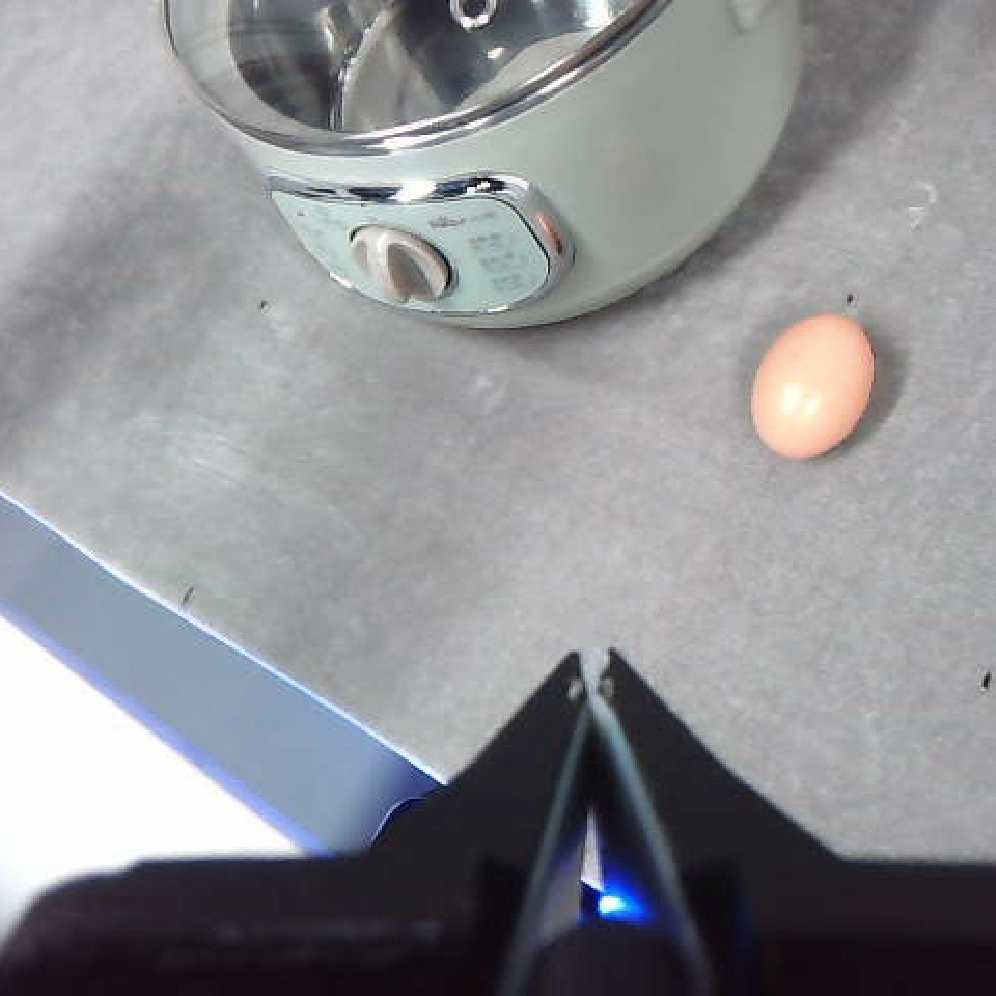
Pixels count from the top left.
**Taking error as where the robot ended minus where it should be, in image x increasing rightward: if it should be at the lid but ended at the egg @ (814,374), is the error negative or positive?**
Positive.

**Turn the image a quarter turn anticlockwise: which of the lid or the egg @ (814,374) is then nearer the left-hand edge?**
The lid.

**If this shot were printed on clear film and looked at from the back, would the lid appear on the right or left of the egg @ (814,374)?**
Right.

